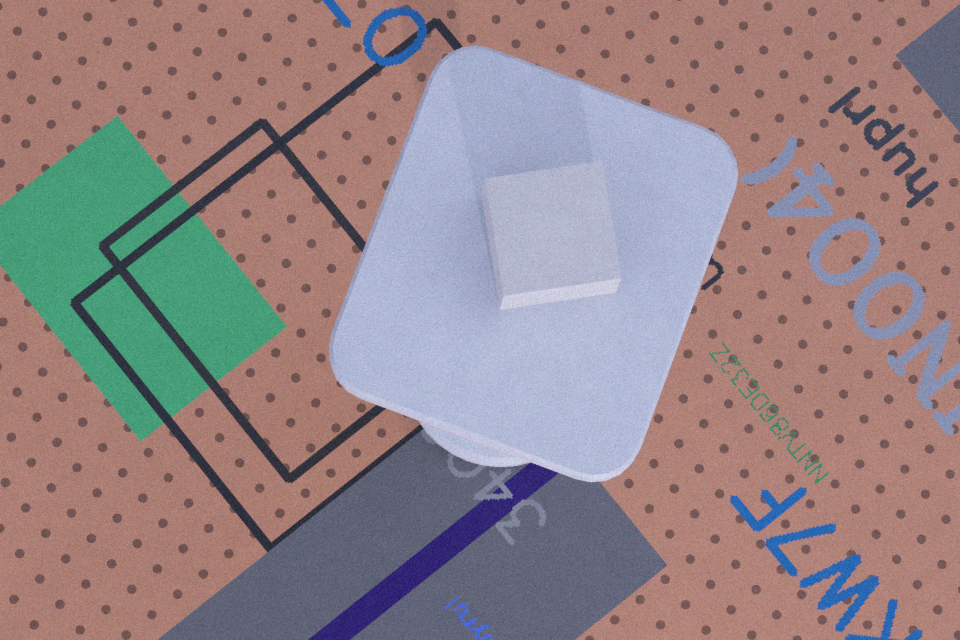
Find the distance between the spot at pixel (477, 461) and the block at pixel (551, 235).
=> 21.2 cm.
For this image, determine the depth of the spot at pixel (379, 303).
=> 98.9 cm.
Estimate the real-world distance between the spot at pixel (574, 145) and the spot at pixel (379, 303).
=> 6.2 cm.
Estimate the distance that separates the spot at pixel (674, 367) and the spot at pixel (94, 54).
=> 19.5 cm.
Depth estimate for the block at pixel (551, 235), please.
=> 97.1 cm.
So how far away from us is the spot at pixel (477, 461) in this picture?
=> 117.3 cm.
